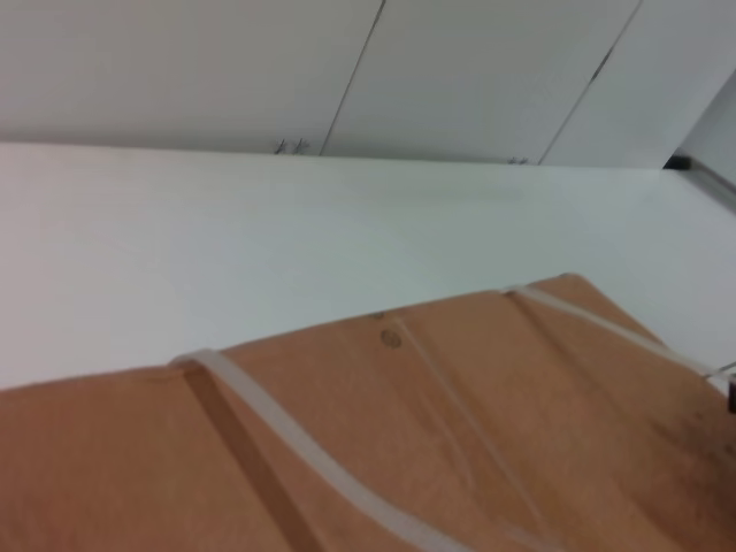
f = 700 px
Subtracting the depth of pixel x=17, y=91 from that of pixel x=661, y=277 gives 32.6 centimetres.
